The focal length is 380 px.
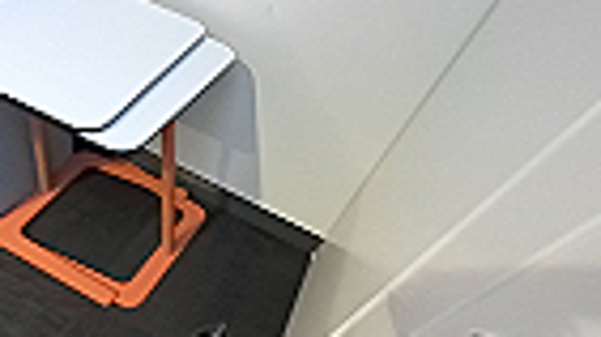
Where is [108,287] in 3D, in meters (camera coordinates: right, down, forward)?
(-0.554, 0.345, 1.052)

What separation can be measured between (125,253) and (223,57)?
0.690 meters

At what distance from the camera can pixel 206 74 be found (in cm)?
80.5

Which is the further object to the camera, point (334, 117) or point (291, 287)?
point (291, 287)

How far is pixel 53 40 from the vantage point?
0.698 meters

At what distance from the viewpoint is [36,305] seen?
957 millimetres

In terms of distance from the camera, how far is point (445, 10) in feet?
2.687

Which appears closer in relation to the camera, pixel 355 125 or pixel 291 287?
pixel 355 125

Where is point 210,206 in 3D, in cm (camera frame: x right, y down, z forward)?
(-32.7, 14.0, 136.9)

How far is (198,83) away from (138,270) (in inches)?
25.85

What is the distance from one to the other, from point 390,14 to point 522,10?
10.27 inches

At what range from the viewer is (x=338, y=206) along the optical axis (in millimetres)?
1247

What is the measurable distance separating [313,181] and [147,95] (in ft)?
2.073

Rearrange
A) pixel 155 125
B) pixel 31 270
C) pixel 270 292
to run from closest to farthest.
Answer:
pixel 155 125
pixel 31 270
pixel 270 292

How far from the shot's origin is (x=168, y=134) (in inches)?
33.35

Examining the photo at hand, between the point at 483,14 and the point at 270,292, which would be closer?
the point at 483,14

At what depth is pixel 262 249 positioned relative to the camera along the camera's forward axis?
1.327 m

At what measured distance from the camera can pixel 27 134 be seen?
98.2 cm

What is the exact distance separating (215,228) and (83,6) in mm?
780

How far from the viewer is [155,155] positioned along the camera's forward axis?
1.323 metres

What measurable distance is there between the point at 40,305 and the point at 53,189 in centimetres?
39.2

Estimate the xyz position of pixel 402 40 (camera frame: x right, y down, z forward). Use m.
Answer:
(0.225, -0.283, 0.876)

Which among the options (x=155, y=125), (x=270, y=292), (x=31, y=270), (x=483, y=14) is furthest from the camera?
(x=270, y=292)
